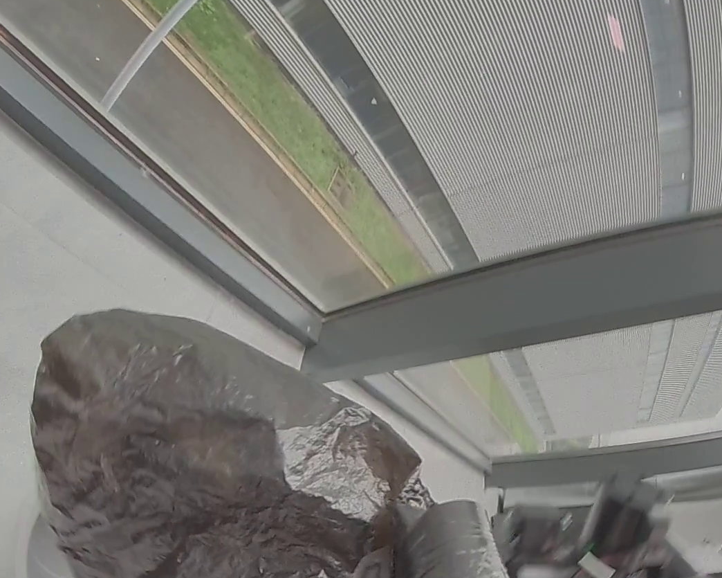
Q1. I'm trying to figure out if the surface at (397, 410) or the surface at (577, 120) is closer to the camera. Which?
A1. The surface at (577, 120).

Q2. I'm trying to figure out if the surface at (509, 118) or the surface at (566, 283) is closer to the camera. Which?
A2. The surface at (509, 118).

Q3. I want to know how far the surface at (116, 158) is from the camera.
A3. 56.4 centimeters.

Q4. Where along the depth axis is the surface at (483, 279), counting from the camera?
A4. 69.5 centimeters.

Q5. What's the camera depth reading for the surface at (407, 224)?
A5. 67.3 centimeters.

